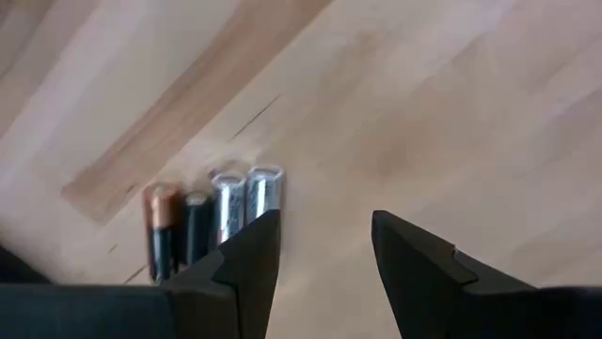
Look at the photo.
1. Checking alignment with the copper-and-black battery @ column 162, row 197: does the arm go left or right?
That's left.
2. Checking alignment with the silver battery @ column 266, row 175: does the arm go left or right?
That's left.
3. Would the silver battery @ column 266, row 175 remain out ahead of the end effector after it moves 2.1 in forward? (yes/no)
No.
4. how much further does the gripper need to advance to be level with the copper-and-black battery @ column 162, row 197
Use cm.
Still 1.9 cm.
